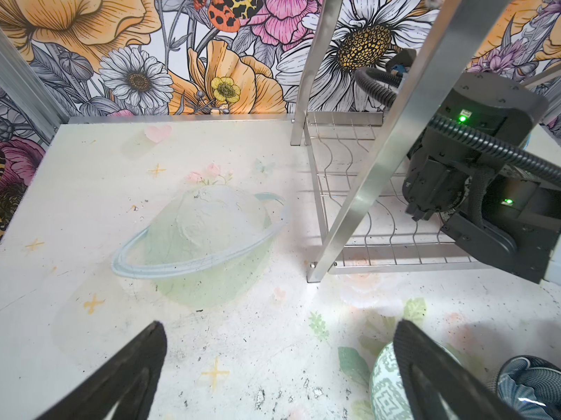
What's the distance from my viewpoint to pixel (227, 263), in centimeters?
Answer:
36.1 cm, roughly.
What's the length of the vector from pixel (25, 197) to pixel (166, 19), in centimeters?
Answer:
36.0 cm
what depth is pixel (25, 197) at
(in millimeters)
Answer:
389 mm from the camera.
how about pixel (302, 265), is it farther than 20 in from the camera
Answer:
no
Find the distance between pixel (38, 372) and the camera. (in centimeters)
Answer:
Roughly 28.3 cm.
